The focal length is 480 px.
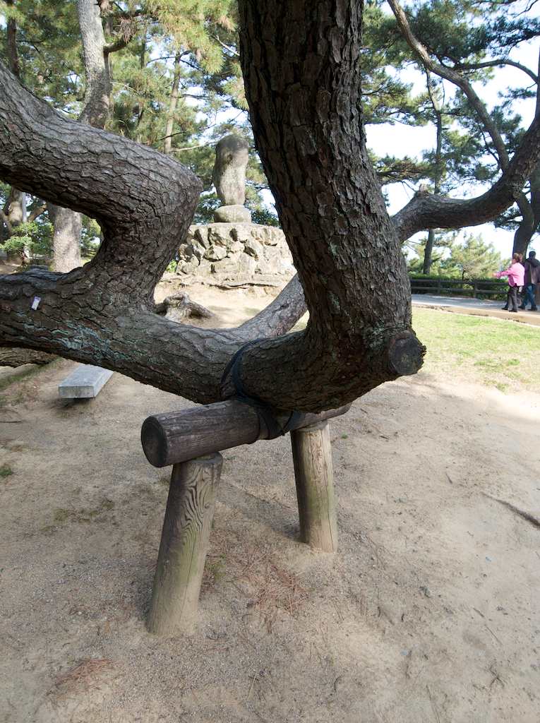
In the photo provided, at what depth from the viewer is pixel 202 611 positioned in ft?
7.18

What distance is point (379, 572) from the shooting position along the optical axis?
2543 mm

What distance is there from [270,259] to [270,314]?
22.6 feet

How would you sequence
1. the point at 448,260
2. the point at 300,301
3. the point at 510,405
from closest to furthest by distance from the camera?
the point at 300,301 < the point at 510,405 < the point at 448,260

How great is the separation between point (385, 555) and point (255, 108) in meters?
2.42

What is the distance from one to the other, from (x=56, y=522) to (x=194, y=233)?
7.81m

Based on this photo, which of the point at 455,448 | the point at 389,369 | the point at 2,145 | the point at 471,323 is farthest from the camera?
the point at 471,323

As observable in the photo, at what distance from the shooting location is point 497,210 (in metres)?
2.45

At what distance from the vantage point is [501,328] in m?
8.38

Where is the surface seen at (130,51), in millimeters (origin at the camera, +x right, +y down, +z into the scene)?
(-3856, -8559, 13164)

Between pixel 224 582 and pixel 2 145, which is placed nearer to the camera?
pixel 2 145

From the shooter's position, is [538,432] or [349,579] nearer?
[349,579]

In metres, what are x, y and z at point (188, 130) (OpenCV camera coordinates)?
(-2.73, -7.77, 16.05)

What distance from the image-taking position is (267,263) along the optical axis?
9.61 m

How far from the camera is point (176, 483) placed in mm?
1980

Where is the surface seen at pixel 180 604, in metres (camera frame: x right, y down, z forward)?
(-0.39, 1.05, 2.07)

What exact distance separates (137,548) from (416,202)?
2.50 m

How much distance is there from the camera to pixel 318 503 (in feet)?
8.65

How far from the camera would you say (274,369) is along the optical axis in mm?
1824

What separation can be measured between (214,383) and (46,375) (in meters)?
4.19

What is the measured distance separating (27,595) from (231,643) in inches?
38.8

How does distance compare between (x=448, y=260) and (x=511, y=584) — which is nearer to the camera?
(x=511, y=584)

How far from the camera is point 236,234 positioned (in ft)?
31.1
